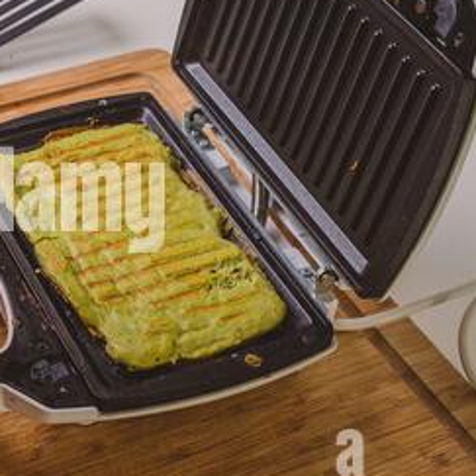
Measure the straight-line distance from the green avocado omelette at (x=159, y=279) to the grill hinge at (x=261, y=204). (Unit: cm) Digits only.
12.1
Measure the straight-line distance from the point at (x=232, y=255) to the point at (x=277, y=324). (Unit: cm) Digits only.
5.7
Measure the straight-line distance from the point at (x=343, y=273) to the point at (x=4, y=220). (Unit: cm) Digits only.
22.3
